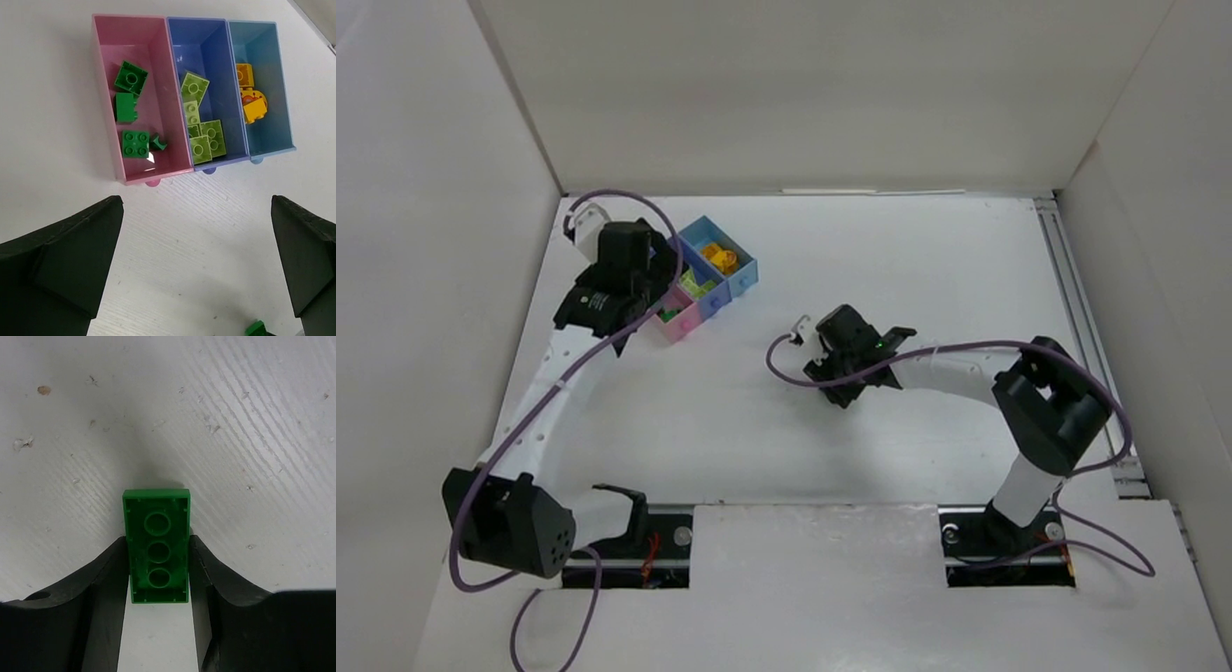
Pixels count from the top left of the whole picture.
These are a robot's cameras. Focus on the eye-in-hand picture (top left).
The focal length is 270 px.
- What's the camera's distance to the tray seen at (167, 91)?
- The z-distance from the camera to the tray seen at (167, 91) is 12.4 in.
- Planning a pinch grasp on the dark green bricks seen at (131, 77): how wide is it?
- A gripper closing on the dark green bricks seen at (131, 77) needs an opening of about 1.2 in.
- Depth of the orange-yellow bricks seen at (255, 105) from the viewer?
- Relative to the camera, the orange-yellow bricks seen at (255, 105) sits at a depth of 13.5 in.
